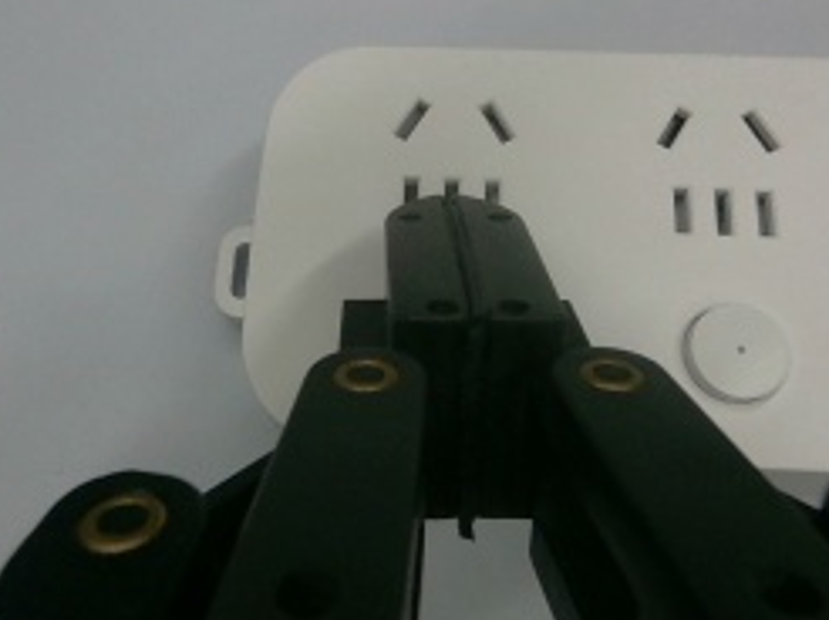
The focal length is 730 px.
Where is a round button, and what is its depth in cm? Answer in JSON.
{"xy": [736, 352], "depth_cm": 10.6}
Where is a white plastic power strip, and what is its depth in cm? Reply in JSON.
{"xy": [820, 234], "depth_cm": 11.1}
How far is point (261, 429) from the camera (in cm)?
13.5
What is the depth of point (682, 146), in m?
0.116
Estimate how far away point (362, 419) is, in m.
0.068
